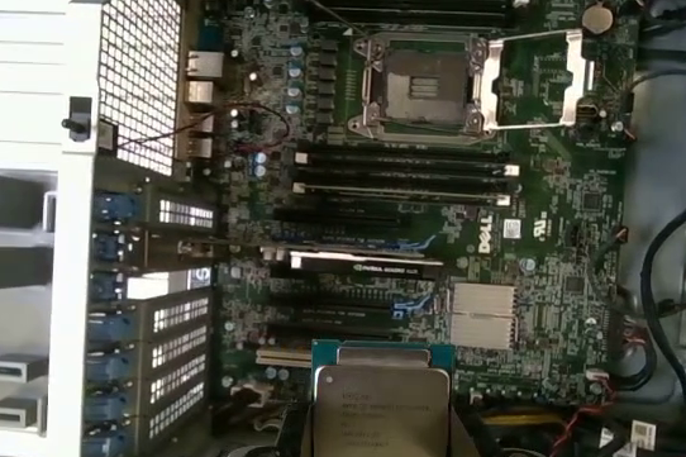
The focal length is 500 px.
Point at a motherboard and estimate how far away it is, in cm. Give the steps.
Pixel: (413, 169)
Edges: (199, 177), (623, 181)
Apparent size = √((623 - 199)² + (181 - 177)²) = 424 px
Real size ≈ 30.0 cm
Depth = focal length · real size / apparent size = 500 · 30.0 / 424 = 35.4 cm
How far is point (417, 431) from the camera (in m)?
0.16
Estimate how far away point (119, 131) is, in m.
0.26
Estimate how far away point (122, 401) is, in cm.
25.8
